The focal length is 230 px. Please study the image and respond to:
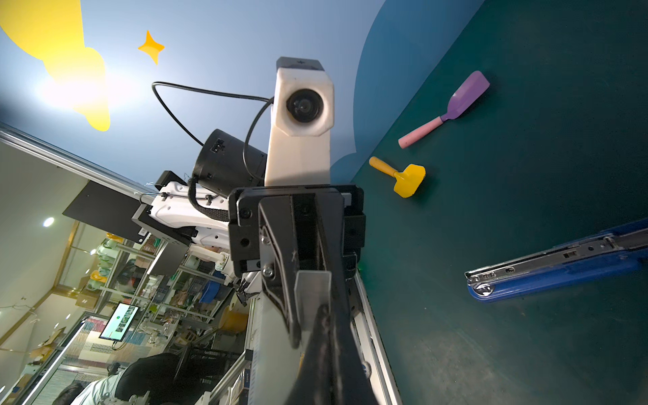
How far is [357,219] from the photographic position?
16.0 centimetres

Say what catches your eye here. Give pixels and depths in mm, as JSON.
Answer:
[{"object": "strip", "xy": [312, 298], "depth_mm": 87}]

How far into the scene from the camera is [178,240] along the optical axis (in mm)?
401

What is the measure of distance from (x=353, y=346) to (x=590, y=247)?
0.287m

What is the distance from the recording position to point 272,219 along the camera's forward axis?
0.429 feet

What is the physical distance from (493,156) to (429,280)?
0.217m

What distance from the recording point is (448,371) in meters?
0.291

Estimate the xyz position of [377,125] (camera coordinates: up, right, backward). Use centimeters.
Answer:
(17.5, 16.3, -72.2)

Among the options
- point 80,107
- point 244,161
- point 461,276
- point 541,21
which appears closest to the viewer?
point 244,161

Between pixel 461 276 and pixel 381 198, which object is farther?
pixel 381 198

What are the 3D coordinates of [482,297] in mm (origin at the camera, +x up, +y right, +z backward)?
(-134, 198, -288)

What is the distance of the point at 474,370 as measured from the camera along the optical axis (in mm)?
271

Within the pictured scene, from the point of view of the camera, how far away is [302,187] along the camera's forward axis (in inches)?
6.25

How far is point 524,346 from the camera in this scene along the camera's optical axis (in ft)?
0.803

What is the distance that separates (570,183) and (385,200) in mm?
317

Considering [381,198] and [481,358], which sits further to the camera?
[381,198]

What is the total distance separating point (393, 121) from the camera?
0.726 m

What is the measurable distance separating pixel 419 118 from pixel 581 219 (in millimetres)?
387
